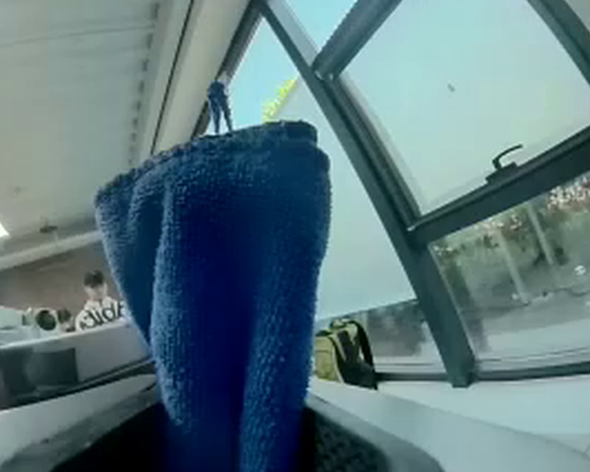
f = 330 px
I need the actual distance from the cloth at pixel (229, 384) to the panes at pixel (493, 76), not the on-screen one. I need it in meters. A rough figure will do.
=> 1.24
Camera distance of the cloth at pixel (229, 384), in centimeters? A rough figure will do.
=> 8
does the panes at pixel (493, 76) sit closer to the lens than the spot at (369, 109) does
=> Yes.
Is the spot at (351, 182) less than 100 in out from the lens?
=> Yes.
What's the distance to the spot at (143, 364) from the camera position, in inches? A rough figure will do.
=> 7
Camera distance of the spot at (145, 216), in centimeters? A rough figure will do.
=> 9
